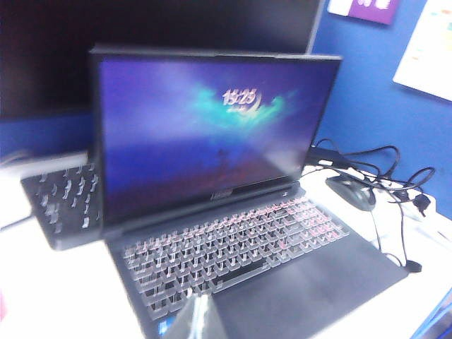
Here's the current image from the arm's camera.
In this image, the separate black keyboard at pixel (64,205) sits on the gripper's left.
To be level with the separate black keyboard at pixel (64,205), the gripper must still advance thirty centimetres.
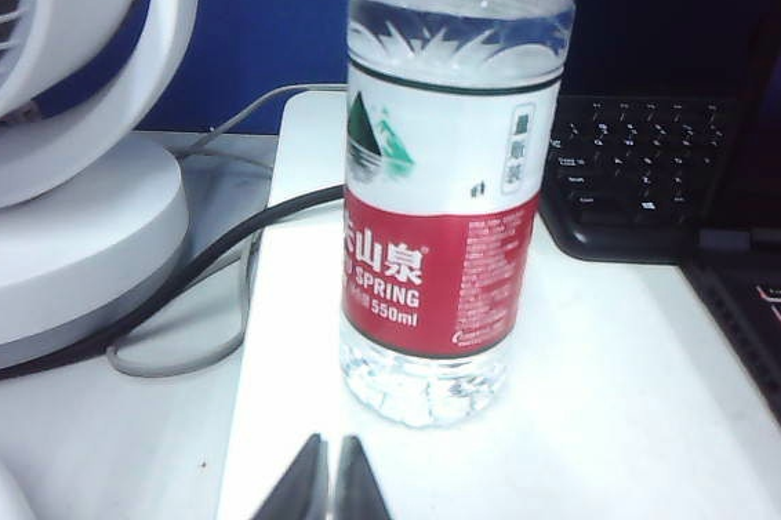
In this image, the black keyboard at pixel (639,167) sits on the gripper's right.
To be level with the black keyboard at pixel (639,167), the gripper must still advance twenty-six centimetres.
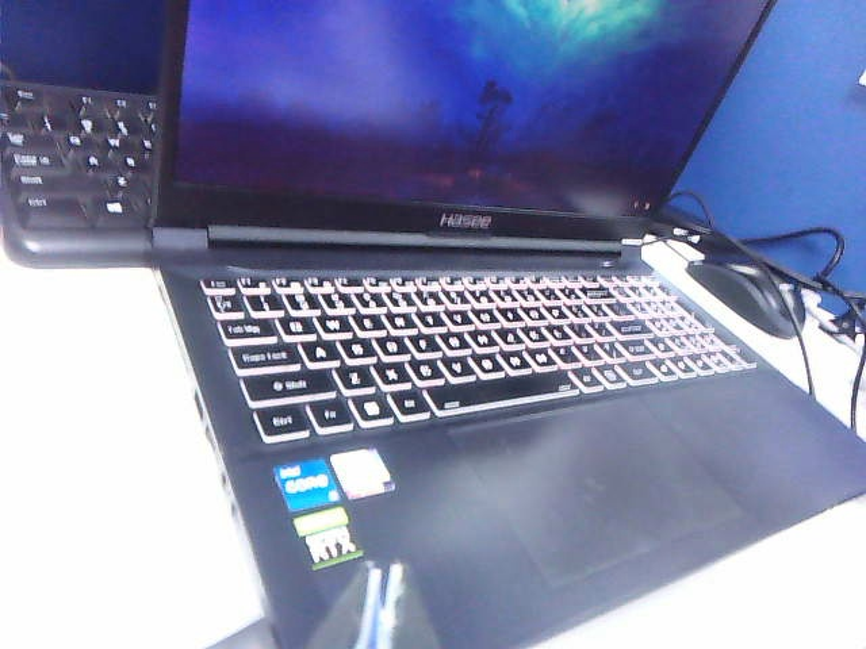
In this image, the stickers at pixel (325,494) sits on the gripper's left.
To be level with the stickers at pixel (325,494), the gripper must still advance nine centimetres.
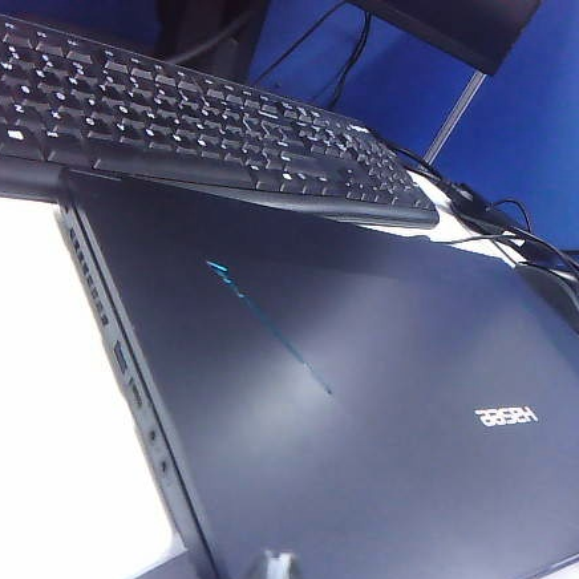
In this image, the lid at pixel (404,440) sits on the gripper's right.
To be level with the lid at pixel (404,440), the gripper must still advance fourteen centimetres.
